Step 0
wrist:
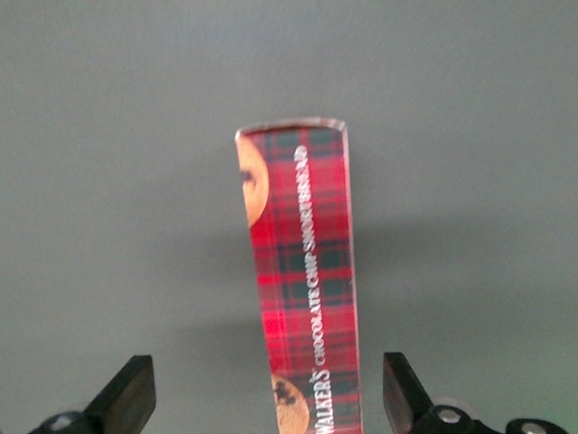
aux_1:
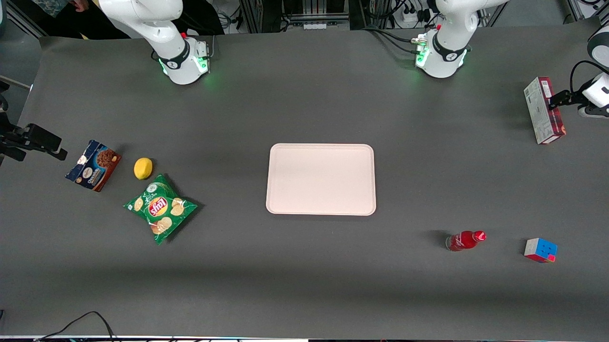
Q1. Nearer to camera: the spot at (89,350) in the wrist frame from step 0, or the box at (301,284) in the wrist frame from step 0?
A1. box at (301,284) in the wrist frame from step 0

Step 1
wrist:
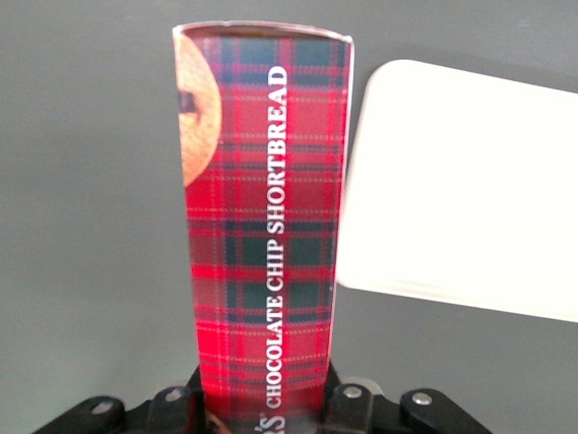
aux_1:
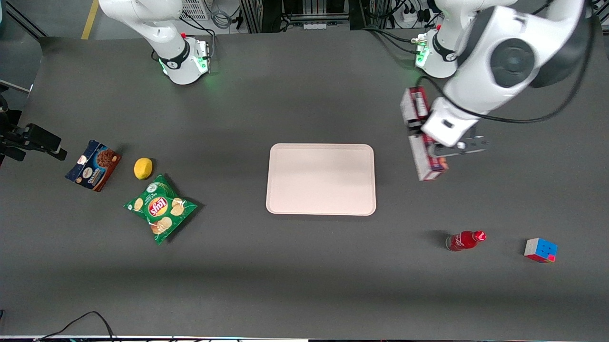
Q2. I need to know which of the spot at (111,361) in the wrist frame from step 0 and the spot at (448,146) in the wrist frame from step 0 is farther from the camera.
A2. spot at (111,361) in the wrist frame from step 0

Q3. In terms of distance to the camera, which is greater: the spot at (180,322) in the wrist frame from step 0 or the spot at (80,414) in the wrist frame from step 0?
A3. spot at (180,322) in the wrist frame from step 0

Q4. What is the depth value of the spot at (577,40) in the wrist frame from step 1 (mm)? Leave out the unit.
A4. 412

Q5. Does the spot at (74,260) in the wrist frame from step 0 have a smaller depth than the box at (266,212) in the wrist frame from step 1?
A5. No

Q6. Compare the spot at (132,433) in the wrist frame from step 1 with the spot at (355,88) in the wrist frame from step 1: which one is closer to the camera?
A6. spot at (132,433) in the wrist frame from step 1

